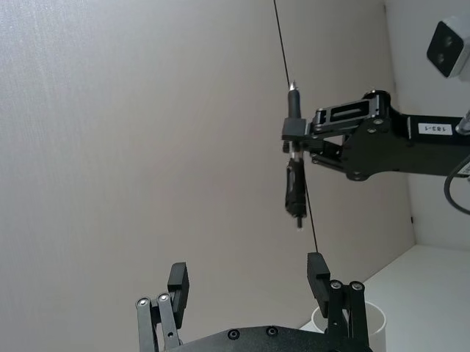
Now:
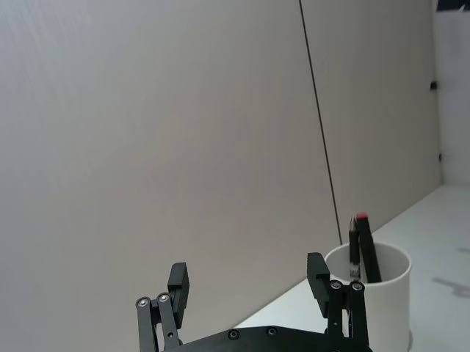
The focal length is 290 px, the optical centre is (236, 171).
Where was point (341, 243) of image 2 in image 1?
hidden
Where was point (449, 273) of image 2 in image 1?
[422, 330]
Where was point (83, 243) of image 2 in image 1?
[97, 295]
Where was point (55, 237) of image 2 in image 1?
[73, 289]
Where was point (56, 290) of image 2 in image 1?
[68, 340]
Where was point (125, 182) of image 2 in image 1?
[138, 239]
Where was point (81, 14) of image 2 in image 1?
[118, 100]
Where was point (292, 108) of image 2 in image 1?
[282, 175]
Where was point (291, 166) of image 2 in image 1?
[280, 226]
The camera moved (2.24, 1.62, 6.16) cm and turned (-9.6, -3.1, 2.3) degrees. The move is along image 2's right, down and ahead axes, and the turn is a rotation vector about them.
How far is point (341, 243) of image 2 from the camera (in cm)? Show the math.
In image 1: hidden, so can't triangulate
Estimated depth ≈ 55.8 cm
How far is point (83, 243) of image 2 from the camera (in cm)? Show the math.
In image 1: (97, 295)
Lens distortion: small
Corrected for the turn = (97, 295) rotated by (9.6, 3.1, -2.3) degrees = (127, 243)
Shift in x = 127 - 83 = 44 px
Pixels from centre = 127 - 236 = -109 px
Depth = (focal length × move right - pixels from centre × move ahead) / shift = (290 × 2.24 - (-109) × 6.16) / 44 = (649.6 - (-671.44)) / 44 = 1321.04 / 44 = 30.0 cm
